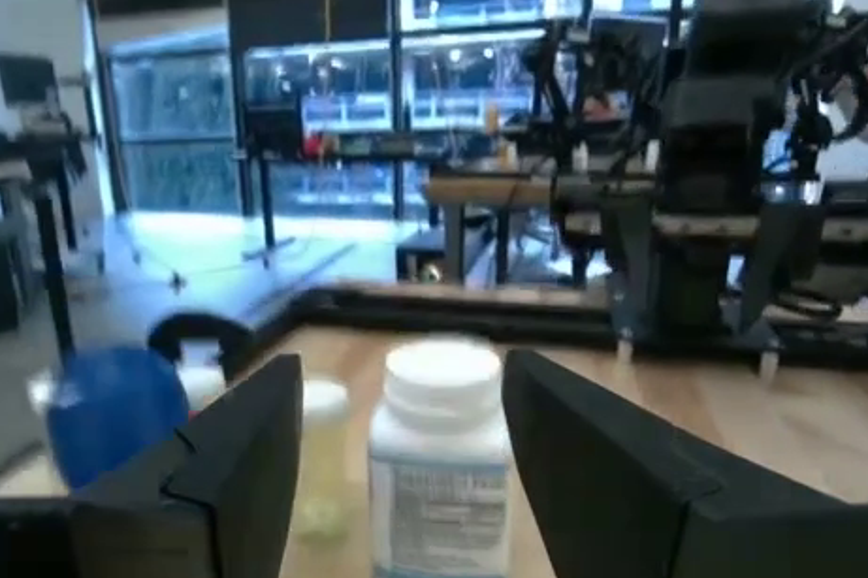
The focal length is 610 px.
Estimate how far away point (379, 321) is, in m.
0.60
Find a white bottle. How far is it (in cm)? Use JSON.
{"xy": [441, 437], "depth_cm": 19.7}
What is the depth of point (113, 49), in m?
4.53
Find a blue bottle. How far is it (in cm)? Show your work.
Pixel: (119, 401)
Edge pixels: (49, 438), (172, 365)
Size in pixels = √((172 − 49)² + (438 − 365)²) = 143 px
Physical size ≈ 3.9 cm
Depth = focal length × physical size / size in pixels = 610 × 3.9 / 143 = 16.6 cm
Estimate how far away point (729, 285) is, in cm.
51.9
